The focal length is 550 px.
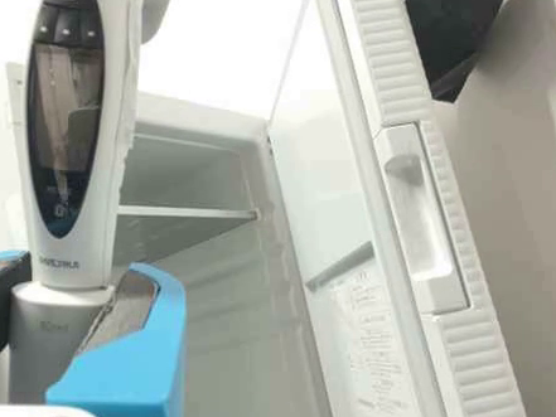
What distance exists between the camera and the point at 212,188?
69.0 cm

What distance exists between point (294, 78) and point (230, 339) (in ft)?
1.085

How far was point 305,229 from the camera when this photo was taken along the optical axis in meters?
0.561

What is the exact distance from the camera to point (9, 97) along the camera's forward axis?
44.1 centimetres

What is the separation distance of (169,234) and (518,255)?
0.356 meters

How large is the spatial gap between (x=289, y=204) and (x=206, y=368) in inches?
9.59

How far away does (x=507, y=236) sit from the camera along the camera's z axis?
0.518m

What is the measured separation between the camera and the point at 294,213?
0.600 meters

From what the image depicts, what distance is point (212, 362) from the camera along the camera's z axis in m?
0.681

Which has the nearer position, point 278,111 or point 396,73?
point 396,73

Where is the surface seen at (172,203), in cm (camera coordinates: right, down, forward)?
(-14.4, -0.7, 73.5)

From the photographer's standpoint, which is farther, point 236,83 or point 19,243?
point 236,83

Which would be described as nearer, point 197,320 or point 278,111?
point 278,111

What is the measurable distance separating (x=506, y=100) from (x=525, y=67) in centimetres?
3.3

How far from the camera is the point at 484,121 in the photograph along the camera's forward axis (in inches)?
20.85

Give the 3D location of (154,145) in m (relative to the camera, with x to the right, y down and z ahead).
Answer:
(-0.132, -0.068, 0.583)

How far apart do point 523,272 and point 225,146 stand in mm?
334

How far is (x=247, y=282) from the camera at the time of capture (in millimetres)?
652

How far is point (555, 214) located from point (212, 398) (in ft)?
1.438

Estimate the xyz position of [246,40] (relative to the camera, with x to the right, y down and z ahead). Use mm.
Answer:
(-40, -209, 695)

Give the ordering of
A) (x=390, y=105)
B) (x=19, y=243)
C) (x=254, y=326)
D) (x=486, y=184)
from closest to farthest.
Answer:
1. (x=390, y=105)
2. (x=19, y=243)
3. (x=486, y=184)
4. (x=254, y=326)

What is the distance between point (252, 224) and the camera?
650mm

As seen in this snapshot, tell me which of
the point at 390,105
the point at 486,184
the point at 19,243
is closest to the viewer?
the point at 390,105
